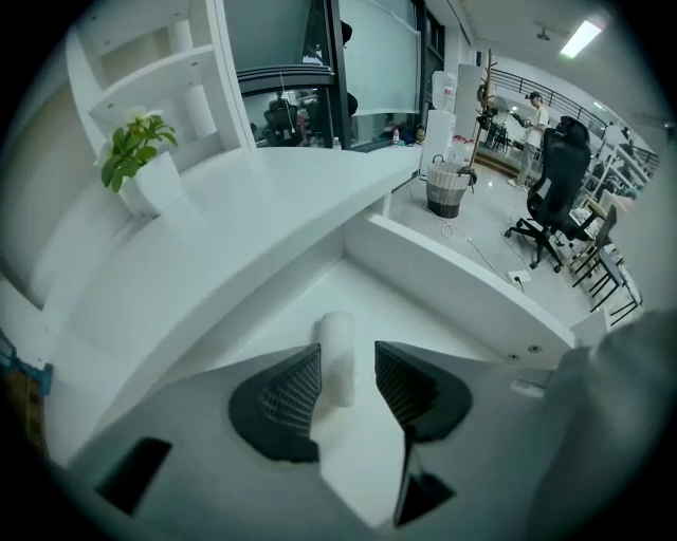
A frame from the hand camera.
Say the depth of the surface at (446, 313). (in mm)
155

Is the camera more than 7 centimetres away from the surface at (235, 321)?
Yes

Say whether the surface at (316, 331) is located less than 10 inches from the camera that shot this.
Yes

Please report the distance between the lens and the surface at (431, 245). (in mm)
135

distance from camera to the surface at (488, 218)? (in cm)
124.7

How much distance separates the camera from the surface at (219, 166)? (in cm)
22.5

